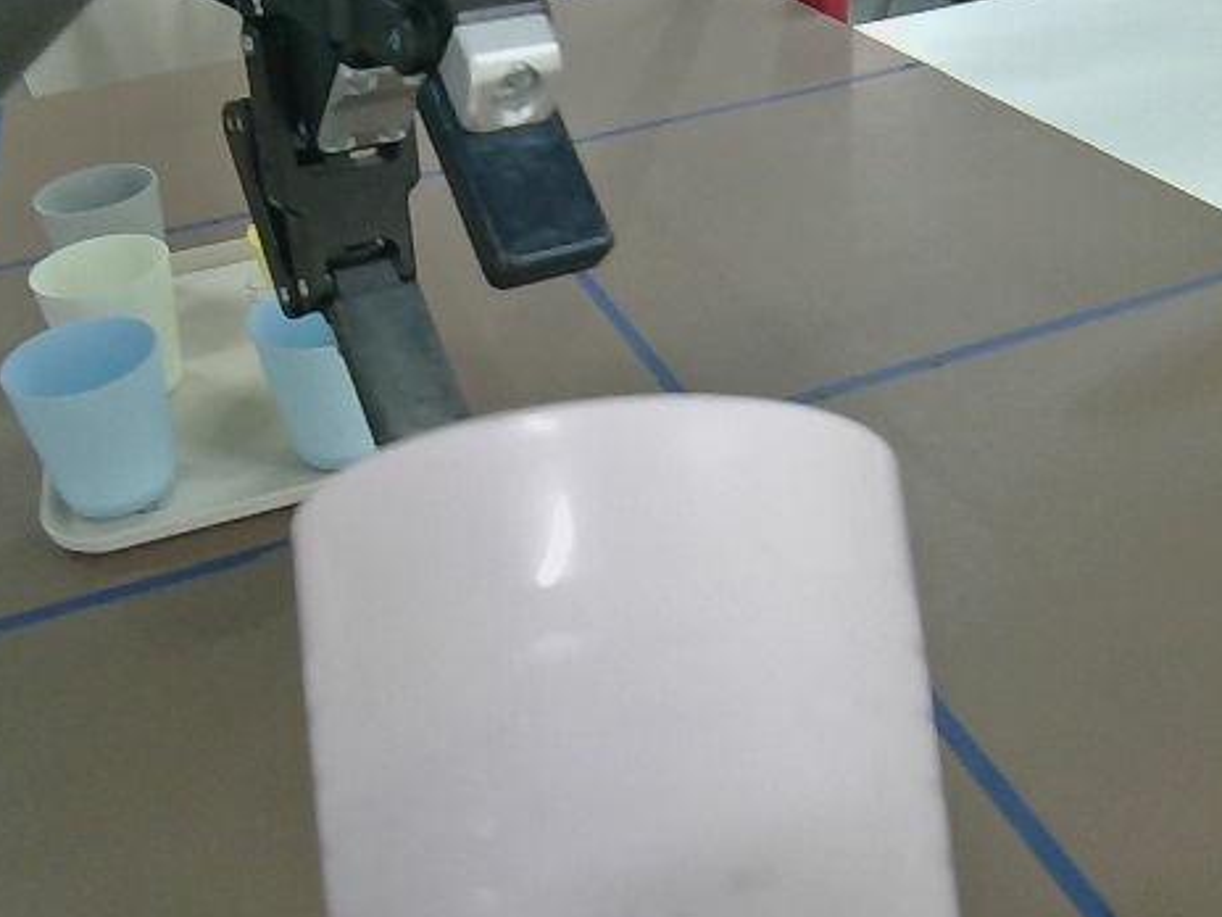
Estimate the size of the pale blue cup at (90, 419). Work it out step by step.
Real span ≈ 10.3 cm
Edge pixels: (71, 322), (110, 518)
Span in pixels = √((110 - 71)² + (518 - 322)²) = 200 px
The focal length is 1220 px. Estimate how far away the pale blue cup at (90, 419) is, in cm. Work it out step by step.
Distance from the camera = focal length × real span / span in pixels = 1220 × 10.3 / 200 = 62.8 cm
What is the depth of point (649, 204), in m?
0.885
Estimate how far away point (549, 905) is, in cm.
8.7
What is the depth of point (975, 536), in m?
0.555
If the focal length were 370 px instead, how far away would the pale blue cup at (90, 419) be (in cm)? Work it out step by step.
Distance from the camera = focal length × real span / span in pixels = 370 × 10.3 / 200 = 19.1 cm
